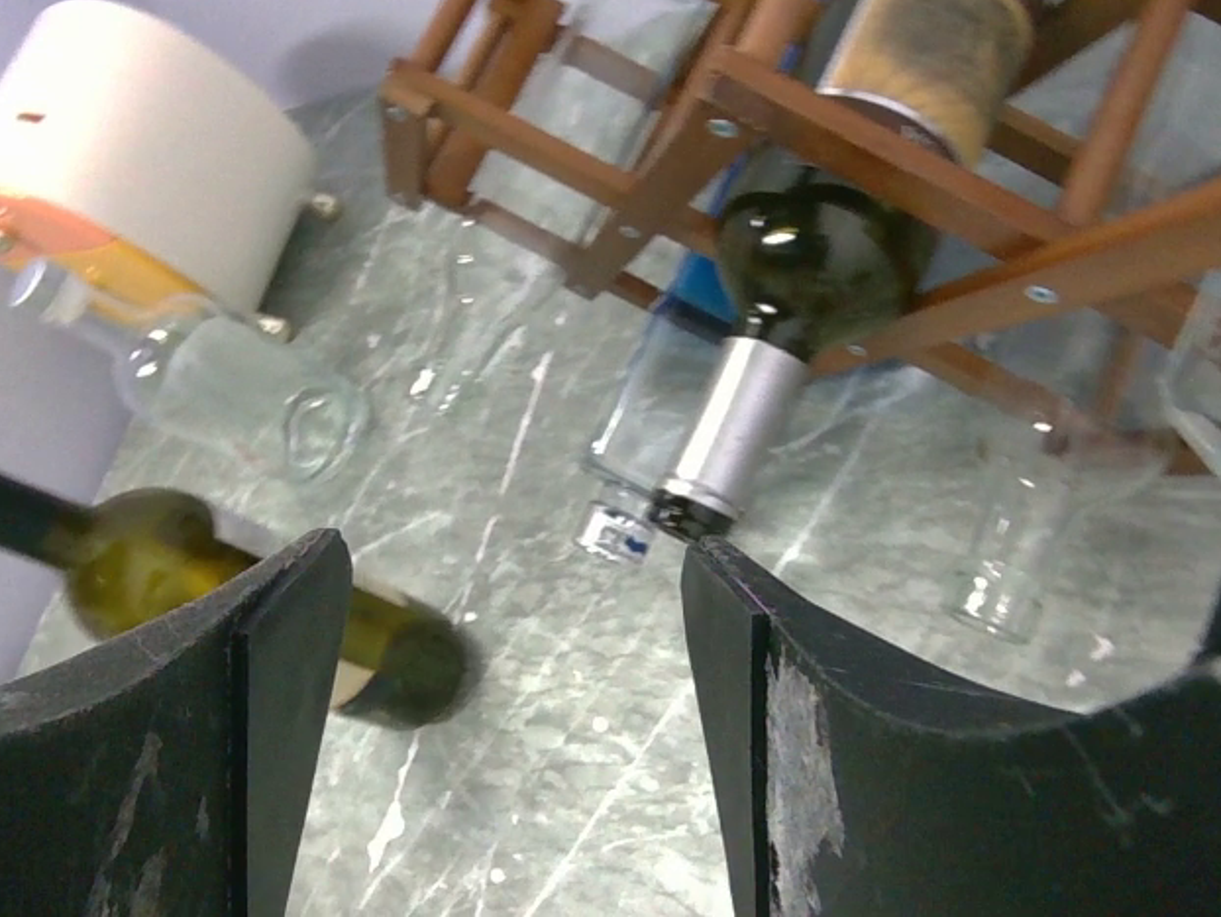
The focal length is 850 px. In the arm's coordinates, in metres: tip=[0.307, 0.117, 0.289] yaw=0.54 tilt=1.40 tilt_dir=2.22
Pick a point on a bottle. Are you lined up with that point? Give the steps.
Bottle: pixel (144, 560)
Spot straight below the gripper: (896, 755)
Gap right in the picture ≈ -0.225 m
Gap up in the picture ≈ 0.064 m
Picture right, in the arm's axes = (cos(yaw), sin(yaw)) = (cos(0.54), sin(0.54)) = (0.858, 0.514)
Picture up, in the arm's axes = (-sin(yaw), cos(yaw)) = (-0.514, 0.858)
Move = gap right * picture right + gap up * picture up = -0.225 * (0.858, 0.514) + 0.064 * (-0.514, 0.858) = (-0.226, -0.061) m
Goal = tip + move = (0.307, 0.117) + (-0.226, -0.061) = (0.081, 0.056) m
Distance to move = sqrt((-0.226)^2 + (-0.061)^2) = 0.234 m
Lined up (within 0.02 m)? 0.234 >= 0.02, so no
